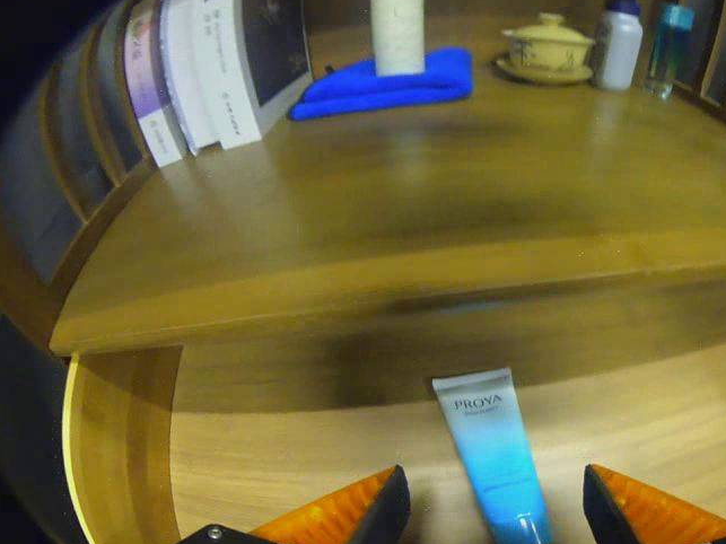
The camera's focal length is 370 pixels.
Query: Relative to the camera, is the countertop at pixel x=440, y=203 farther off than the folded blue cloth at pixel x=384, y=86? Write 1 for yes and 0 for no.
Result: 0
